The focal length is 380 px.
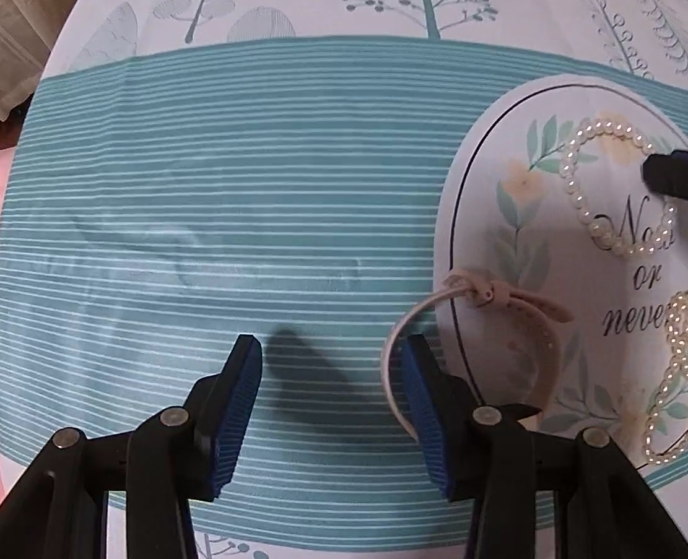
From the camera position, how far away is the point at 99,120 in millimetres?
156

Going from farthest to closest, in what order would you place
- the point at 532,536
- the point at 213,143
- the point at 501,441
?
the point at 213,143
the point at 501,441
the point at 532,536

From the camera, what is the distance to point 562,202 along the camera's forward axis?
0.469ft

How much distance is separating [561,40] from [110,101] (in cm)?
25.0

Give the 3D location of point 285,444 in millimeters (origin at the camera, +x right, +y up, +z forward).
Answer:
(-21, -63, 134)

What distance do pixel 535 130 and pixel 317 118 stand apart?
9.9 centimetres

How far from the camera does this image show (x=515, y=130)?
5.82 inches

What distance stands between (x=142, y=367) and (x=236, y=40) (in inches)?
6.33

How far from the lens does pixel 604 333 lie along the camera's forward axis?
0.443ft

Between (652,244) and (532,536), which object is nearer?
(532,536)

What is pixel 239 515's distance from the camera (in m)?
0.130

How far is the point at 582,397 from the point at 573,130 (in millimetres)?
121

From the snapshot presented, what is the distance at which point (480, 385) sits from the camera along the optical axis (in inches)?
5.31

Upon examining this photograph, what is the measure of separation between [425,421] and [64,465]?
0.087 metres

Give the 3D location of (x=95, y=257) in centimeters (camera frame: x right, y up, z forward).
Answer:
(-11.2, 0.7, 14.6)

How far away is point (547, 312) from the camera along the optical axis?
13.7cm

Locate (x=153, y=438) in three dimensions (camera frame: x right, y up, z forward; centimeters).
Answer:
(-4.0, -3.6, 7.0)

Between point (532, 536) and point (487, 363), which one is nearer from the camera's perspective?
point (532, 536)

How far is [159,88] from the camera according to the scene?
6.15 inches

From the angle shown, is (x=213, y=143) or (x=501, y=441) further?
(x=213, y=143)

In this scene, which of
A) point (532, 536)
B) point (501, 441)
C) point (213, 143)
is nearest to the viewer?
point (532, 536)

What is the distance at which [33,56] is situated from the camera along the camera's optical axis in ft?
2.077

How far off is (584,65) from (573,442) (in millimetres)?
188
